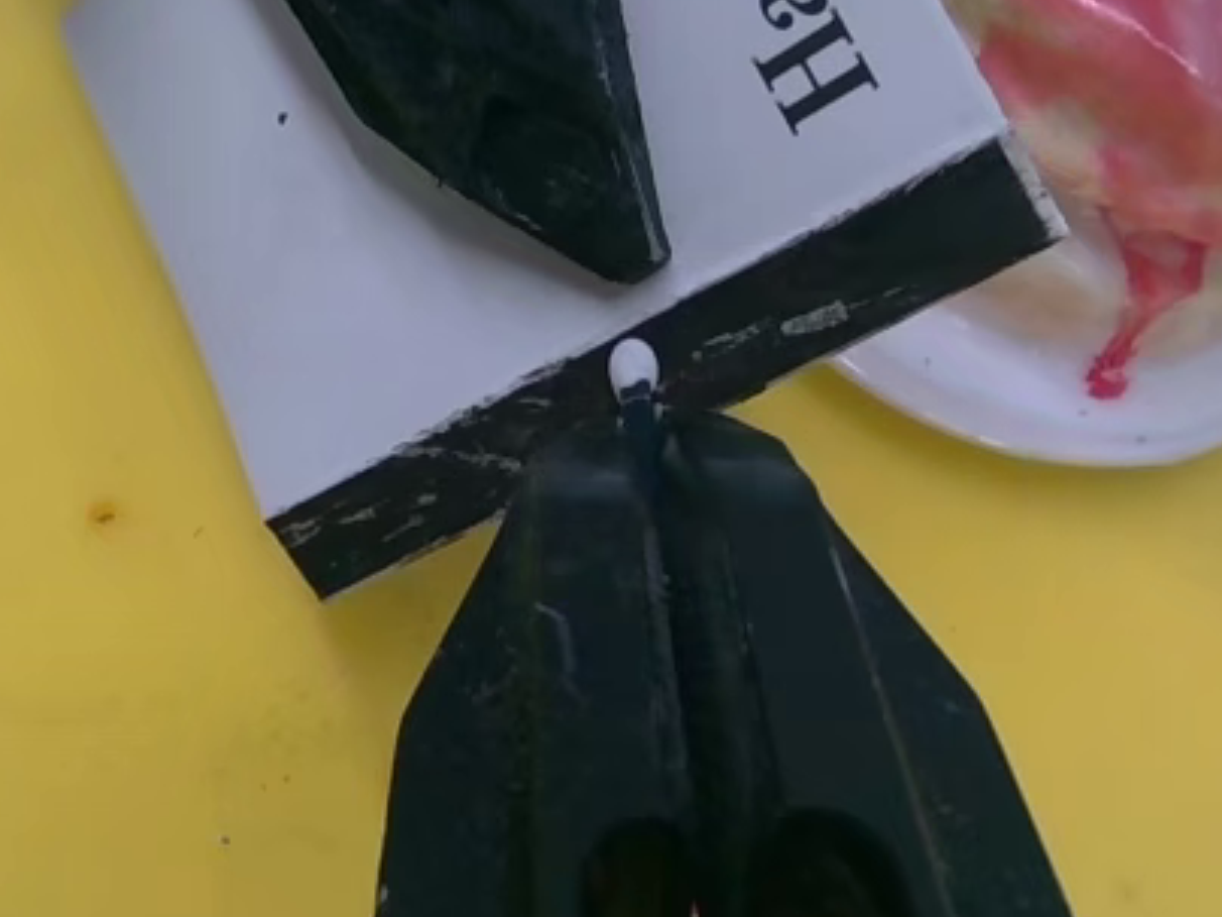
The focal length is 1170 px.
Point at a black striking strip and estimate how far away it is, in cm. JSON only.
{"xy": [963, 225], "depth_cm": 10.0}
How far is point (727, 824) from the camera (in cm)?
6.2
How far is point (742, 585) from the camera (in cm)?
7.0
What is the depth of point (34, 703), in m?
0.14
